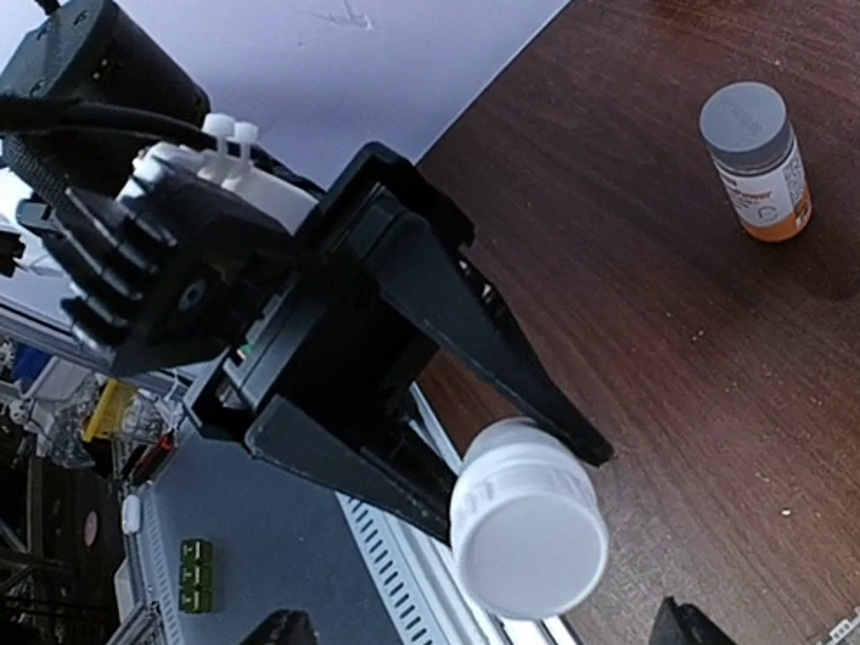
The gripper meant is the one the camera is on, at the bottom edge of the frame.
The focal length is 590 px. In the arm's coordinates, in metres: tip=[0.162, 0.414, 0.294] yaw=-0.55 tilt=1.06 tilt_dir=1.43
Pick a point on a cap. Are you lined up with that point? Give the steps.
Cap: pixel (528, 528)
Going straight down, the gripper lands at: (762, 606)
Error right in the picture ≈ 0.003 m
Error up in the picture ≈ 0.022 m
Picture right, in the arm's axes = (cos(yaw), sin(yaw)) = (cos(-0.55), sin(-0.55)) = (0.853, -0.523)
Picture up, in the arm's axes = (-sin(yaw), cos(yaw)) = (0.523, 0.853)
Move = error right × picture right + error up × picture up = 0.003 × (0.853, -0.523) + 0.022 × (0.523, 0.853) = (0.014, 0.017) m
New position = tip + move = (0.162, 0.414) + (0.014, 0.017) = (0.176, 0.431) m
Length of the move = √(0.014² + 0.017²) = 0.022 m
Lined up (within 0.02 m)? 0.022 ≥ 0.02, so no
